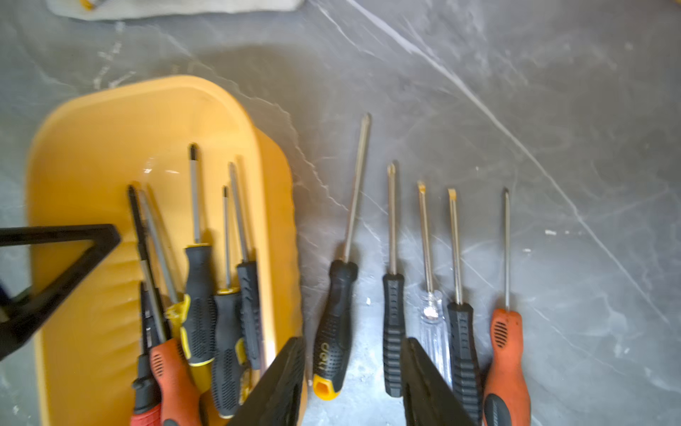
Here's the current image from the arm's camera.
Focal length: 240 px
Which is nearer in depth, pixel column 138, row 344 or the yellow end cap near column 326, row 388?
The yellow end cap near column 326, row 388.

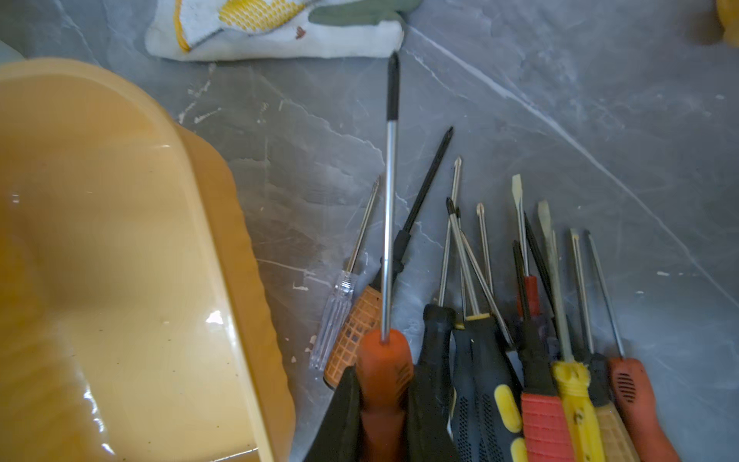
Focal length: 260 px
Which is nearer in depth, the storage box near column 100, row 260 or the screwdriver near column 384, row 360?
The screwdriver.

